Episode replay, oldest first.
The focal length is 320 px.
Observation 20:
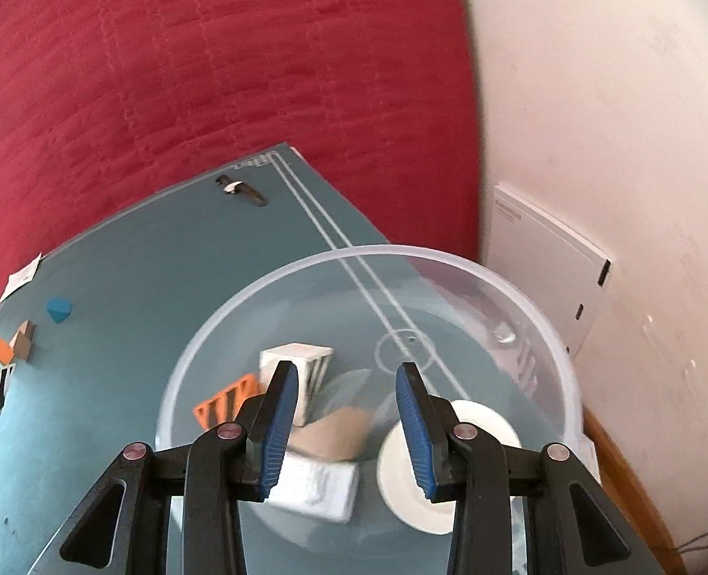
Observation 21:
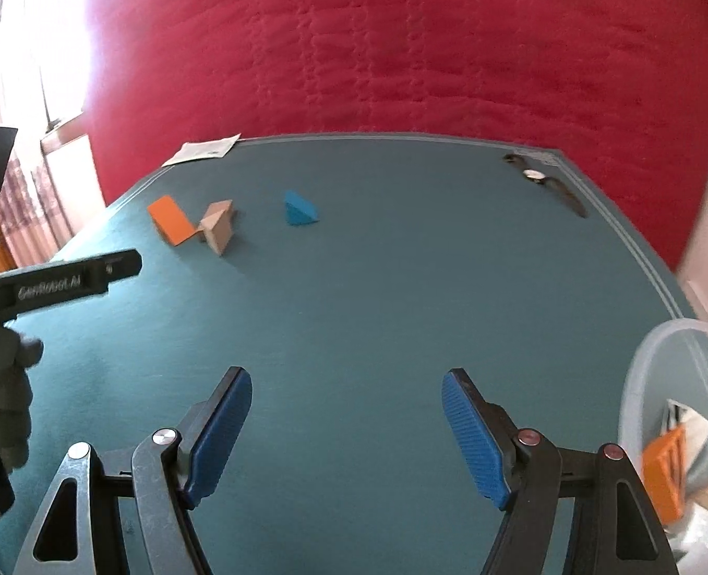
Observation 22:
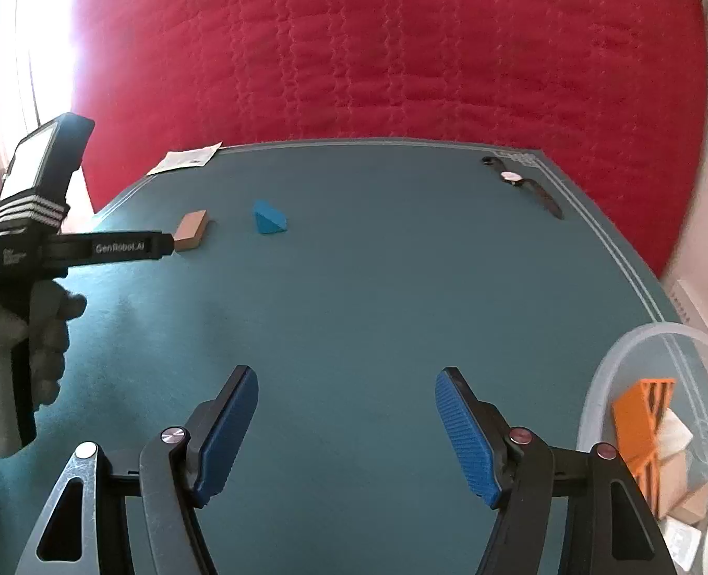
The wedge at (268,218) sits 30 cm from the camera.
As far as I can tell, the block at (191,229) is 30 cm from the camera.
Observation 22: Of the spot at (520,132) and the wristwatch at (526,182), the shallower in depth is the wristwatch at (526,182).
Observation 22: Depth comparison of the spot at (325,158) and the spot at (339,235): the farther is the spot at (325,158).
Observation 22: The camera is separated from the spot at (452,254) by 27 cm.
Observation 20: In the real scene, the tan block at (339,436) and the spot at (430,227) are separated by 79 cm, point to point.
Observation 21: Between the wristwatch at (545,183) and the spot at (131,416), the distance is 50 cm.
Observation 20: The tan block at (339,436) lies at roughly 14 cm from the camera.
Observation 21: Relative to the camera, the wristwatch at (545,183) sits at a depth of 36 cm.
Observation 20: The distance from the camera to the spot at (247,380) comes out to 16 cm.
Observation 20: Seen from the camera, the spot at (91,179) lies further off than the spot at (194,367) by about 31 cm.
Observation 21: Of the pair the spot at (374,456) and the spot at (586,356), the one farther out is the spot at (586,356).
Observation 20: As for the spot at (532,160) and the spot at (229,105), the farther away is the spot at (532,160).
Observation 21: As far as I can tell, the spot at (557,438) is 13 cm from the camera.
